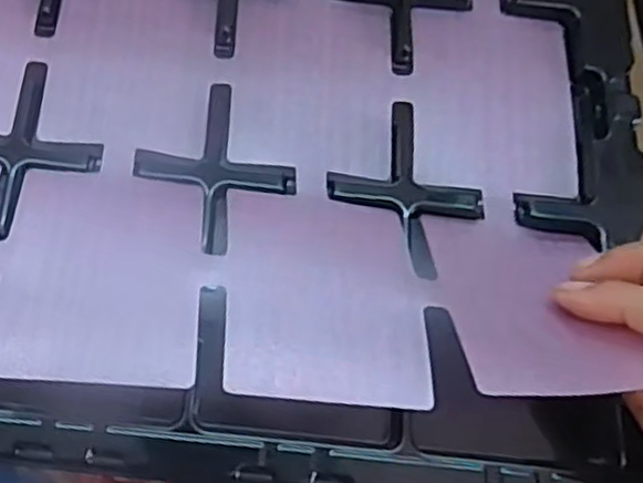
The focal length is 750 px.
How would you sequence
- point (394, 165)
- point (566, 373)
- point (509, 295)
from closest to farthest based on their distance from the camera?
point (566, 373)
point (509, 295)
point (394, 165)

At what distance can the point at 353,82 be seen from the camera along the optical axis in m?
0.341

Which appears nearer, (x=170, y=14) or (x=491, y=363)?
(x=491, y=363)

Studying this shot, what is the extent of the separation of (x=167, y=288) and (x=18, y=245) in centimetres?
5.8

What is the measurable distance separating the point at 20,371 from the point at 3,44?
15.1 cm

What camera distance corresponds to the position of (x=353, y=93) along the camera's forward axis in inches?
13.38

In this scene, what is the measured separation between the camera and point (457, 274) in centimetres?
30.7

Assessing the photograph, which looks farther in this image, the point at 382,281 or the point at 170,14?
the point at 170,14

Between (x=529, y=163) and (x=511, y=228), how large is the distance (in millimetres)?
34

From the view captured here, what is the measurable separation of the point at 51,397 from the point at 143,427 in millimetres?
36

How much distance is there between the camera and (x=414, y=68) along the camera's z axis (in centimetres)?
34.8

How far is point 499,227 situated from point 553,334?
59 mm

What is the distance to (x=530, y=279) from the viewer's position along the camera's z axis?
1.026ft

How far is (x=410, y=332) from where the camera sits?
0.920 ft

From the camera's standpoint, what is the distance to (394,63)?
347mm

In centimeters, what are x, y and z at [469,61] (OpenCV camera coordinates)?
(6.7, -8.4, 35.4)

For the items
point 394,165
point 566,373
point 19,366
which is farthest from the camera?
point 394,165

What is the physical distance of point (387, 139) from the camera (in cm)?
33.6

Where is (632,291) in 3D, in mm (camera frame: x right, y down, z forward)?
(104, 16, 279)

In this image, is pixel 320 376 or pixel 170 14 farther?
pixel 170 14

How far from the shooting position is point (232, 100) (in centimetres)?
32.5

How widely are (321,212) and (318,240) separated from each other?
16 millimetres

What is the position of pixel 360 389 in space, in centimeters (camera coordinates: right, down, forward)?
(1.2, 5.0, 26.6)
